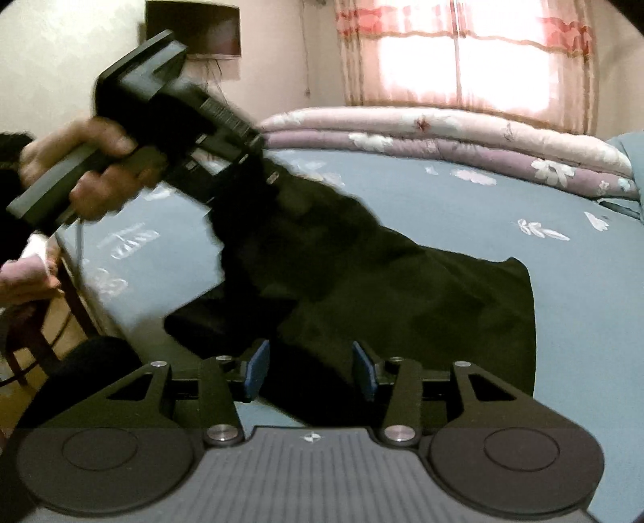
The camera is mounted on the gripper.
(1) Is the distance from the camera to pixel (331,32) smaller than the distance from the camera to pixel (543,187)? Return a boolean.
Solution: false
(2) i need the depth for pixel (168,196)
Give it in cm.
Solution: 81.8 cm
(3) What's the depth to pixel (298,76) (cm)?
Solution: 220.7 cm
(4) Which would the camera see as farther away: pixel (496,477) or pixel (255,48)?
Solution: pixel (255,48)
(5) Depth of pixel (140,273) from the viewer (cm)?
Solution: 43.2 cm
